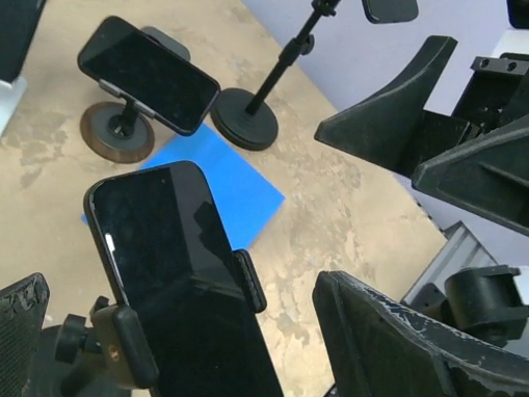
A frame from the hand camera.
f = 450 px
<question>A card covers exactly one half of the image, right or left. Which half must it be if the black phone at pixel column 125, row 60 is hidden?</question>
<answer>Left</answer>
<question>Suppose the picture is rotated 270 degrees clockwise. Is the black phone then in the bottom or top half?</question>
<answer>Bottom</answer>
